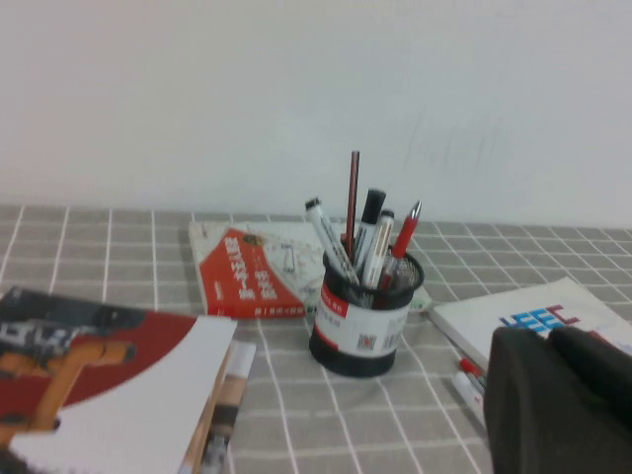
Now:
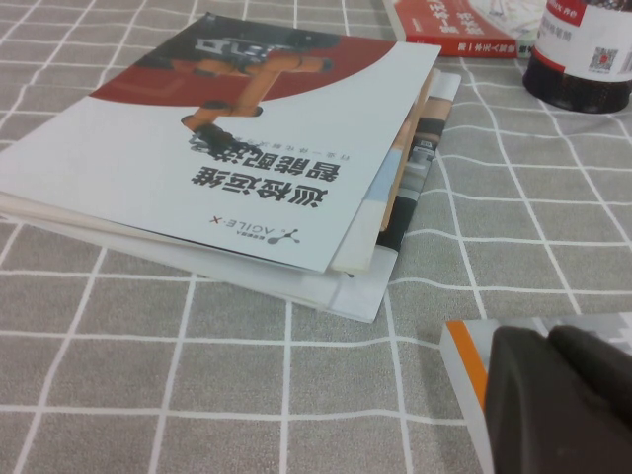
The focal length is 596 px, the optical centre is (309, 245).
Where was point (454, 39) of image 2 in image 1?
[251, 306]
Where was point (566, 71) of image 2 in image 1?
[339, 348]
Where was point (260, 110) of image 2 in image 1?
[58, 421]
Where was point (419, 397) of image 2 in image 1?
out of view
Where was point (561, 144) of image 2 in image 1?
[336, 422]
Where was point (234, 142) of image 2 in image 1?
[29, 471]
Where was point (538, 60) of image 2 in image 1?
[318, 335]
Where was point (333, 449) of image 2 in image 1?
out of view
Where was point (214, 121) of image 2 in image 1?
[10, 444]
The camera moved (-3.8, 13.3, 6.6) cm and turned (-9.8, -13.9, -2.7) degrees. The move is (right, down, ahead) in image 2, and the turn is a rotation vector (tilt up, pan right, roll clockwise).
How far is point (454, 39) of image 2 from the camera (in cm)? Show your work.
In image 1: (251, 306)
Lens distortion: small
Corrected for the turn = (251, 306) rotated by (9.8, 13.9, 2.7) degrees = (396, 204)
Parallax in y = 204 - 39 = 165 px
Pixels from centre = 204 - 245 = -41 px
Depth = (focal length * move down - pixels from centre * move ahead) / parallax = (596 * 13.3 - (-41) * 6.6) / 165 = (7926.8 - (-270.6)) / 165 = 8197.4 / 165 = 49.7 cm
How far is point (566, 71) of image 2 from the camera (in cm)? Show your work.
In image 1: (339, 348)
Lens distortion: small
Corrected for the turn = (339, 348) rotated by (9.8, 13.9, 2.7) degrees = (485, 252)
Parallax in y = 252 - 71 = 181 px
Pixels from centre = 252 - 245 = 7 px
Depth = (focal length * move down - pixels from centre * move ahead) / parallax = (596 * 13.3 - 7 * 6.6) / 181 = (7926.8 - 46.2) / 181 = 7880.6 / 181 = 43.5 cm
